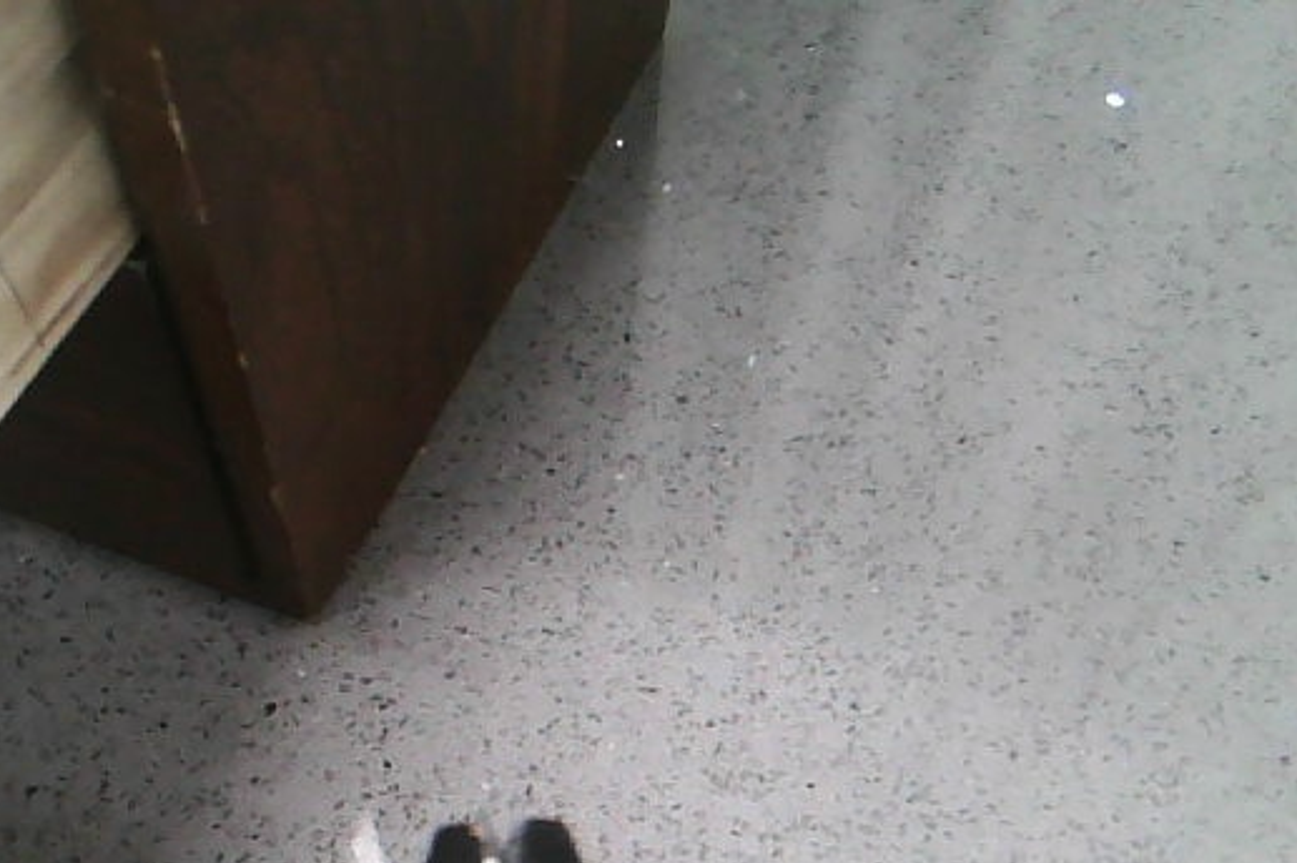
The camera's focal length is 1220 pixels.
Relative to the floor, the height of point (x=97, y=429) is 6.0cm.
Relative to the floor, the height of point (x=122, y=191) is 12.7cm.
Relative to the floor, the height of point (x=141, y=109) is 14.5cm.
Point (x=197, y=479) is 5.3cm above the floor.
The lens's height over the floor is 25.6cm.
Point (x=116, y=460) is 4.9cm above the floor.
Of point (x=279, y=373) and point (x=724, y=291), point (x=279, y=373) is higher.
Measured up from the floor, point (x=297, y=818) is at 0.0cm.
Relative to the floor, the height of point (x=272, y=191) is 11.8cm.
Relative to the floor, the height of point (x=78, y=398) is 7.0cm.
